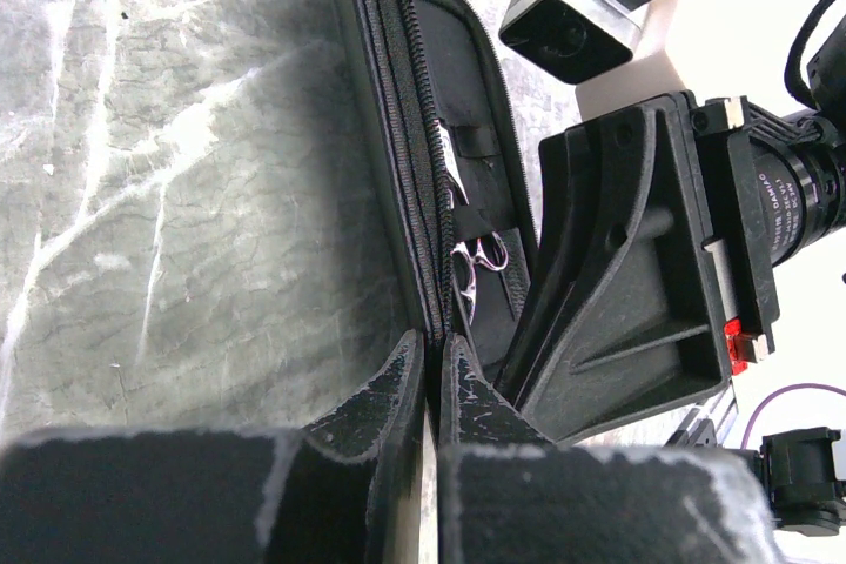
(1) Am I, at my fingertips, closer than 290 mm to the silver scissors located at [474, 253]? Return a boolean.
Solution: True
